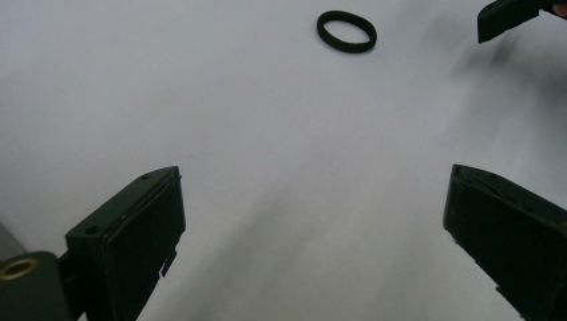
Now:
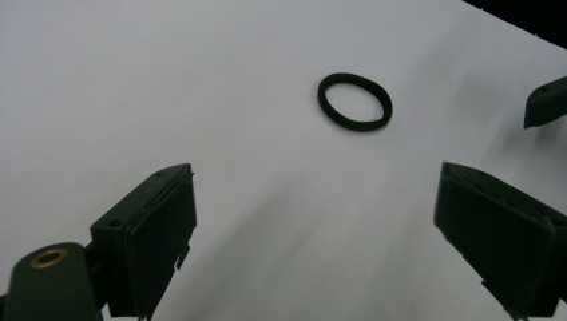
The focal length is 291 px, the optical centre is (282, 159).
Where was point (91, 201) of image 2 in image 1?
[144, 96]
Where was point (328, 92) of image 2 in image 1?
[325, 25]
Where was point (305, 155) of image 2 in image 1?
[309, 68]
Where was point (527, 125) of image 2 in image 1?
[481, 39]
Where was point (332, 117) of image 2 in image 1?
[329, 42]
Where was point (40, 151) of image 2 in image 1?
[99, 64]
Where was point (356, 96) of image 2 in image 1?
[348, 28]
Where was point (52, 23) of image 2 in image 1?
out of view
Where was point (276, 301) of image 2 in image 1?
[294, 159]
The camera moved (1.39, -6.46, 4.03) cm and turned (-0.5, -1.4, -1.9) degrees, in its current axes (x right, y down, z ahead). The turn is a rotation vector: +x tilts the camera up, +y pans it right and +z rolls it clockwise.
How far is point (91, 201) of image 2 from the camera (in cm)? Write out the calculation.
Same point in image 1: (144, 96)
Lens distortion: small
Without the rotation = (144, 96) rotated by (0.5, 1.4, 1.9) degrees = (155, 90)
Disparity in y = 90 - 201 = -111 px
Pixels from centre = 90 - 159 = -69 px
Depth = (focal length * move down - pixels from centre * move ahead) / disparity = (291 * (-6.46) - (-69) * 4.03) / (-111) = (-1879.86 - (-278.07)) / (-111) = -1601.79 / (-111) = 14.4 cm
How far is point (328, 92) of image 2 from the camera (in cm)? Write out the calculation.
Same point in image 1: (325, 25)
Lens distortion: small
Without the rotation = (325, 25) rotated by (0.5, 1.4, 1.9) degrees = (337, 23)
Disparity in y = 23 - 92 = -69 px
Pixels from centre = 23 - 159 = -136 px
Depth = (focal length * move down - pixels from centre * move ahead) / disparity = (291 * (-6.46) - (-136) * 4.03) / (-69) = (-1879.86 - (-548.08)) / (-69) = -1331.78 / (-69) = 19.3 cm
